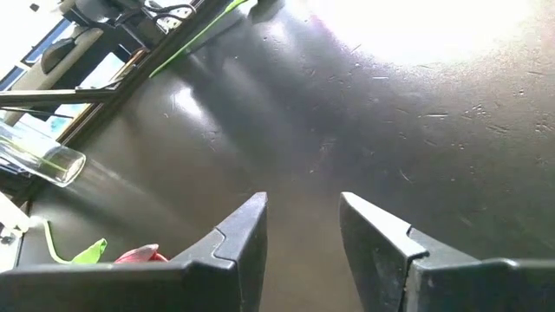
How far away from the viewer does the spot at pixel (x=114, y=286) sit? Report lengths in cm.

About 3 cm.

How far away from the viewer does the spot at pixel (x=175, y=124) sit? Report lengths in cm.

About 36 cm.

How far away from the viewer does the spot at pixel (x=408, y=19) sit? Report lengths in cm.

About 24 cm.

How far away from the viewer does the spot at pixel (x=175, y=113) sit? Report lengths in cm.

About 37 cm.

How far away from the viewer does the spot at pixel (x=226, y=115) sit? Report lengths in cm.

About 30 cm.

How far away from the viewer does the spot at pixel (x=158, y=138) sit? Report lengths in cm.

About 36 cm.

